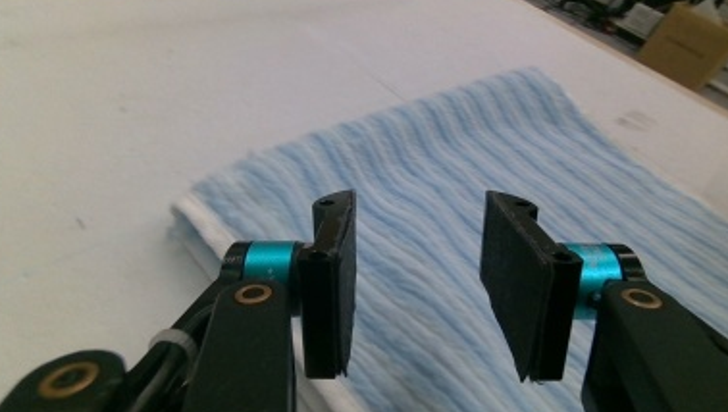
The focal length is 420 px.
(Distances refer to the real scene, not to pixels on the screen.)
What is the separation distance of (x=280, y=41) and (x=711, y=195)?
321mm

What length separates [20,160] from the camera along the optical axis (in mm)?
166

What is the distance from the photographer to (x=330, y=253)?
7.4cm

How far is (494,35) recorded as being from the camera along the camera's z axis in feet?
1.322

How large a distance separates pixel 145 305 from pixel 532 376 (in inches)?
4.67

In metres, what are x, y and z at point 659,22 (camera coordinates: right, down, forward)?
(1.836, -1.143, 2.504)

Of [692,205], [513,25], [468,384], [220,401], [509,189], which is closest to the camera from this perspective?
[220,401]

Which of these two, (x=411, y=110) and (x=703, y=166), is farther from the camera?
(x=703, y=166)

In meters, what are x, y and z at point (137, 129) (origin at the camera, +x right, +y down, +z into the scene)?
(-0.103, -0.035, 0.193)

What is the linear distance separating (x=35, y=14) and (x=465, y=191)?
255mm

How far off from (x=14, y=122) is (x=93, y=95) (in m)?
0.034

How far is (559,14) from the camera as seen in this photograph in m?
2.891

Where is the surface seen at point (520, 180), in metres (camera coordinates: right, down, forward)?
(0.088, -0.015, 0.230)

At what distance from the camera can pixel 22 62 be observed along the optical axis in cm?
20.7

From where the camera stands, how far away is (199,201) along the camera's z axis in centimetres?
15.7

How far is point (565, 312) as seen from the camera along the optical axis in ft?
0.241

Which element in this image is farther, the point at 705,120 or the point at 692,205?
the point at 705,120

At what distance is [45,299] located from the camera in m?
0.132

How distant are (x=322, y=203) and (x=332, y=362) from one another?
0.036 m

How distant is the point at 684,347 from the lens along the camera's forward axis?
5.5 centimetres

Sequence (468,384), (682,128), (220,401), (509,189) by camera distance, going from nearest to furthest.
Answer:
1. (220,401)
2. (468,384)
3. (509,189)
4. (682,128)

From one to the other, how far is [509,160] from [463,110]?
0.040 m

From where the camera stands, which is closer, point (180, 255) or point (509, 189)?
point (180, 255)
